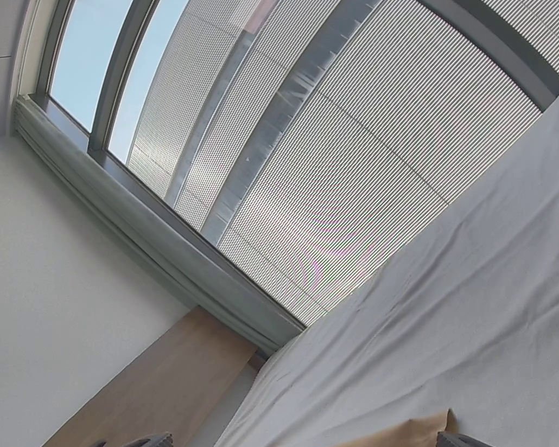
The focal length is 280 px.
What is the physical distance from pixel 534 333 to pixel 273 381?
0.897 m

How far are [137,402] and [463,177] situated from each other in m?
1.498

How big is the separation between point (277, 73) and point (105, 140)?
3.893ft

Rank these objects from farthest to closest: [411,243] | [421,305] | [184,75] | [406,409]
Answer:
[184,75] → [411,243] → [421,305] → [406,409]

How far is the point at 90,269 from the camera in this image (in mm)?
1320

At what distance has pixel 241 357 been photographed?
4.143 feet

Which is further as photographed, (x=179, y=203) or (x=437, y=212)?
(x=179, y=203)

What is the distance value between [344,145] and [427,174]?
1.051 feet

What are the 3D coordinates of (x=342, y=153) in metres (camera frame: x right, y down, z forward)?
(0.235, -0.272, 1.070)

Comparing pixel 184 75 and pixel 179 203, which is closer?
pixel 184 75

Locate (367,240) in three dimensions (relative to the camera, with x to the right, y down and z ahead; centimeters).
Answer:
(34.8, 5.8, 109.6)

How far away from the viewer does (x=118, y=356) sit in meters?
1.053

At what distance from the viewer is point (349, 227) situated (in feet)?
3.668

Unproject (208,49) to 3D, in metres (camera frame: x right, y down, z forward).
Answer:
(-0.316, -0.786, 1.196)

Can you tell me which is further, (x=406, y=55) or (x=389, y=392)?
(x=406, y=55)

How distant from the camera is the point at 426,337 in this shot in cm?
34.9

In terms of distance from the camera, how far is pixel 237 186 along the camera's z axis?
130.6cm

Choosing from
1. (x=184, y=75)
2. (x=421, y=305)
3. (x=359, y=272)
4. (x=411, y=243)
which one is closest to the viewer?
(x=421, y=305)

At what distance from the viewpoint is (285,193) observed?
120.7cm

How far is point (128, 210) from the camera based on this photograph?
54.45 inches

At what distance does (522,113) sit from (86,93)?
2.288m

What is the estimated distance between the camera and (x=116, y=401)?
0.860m

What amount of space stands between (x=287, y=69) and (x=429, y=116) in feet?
1.822
